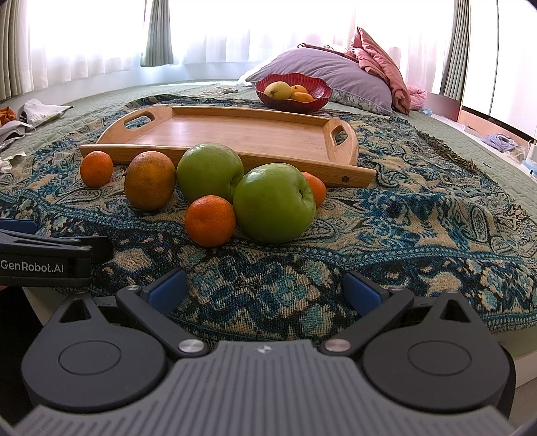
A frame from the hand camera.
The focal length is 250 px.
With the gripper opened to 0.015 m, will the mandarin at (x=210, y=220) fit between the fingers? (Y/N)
N

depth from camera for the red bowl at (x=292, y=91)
64.9 cm

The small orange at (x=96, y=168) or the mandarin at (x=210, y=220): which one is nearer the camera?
The mandarin

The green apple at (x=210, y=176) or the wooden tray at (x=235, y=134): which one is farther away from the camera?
The wooden tray

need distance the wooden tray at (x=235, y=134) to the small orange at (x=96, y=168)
21.3 cm

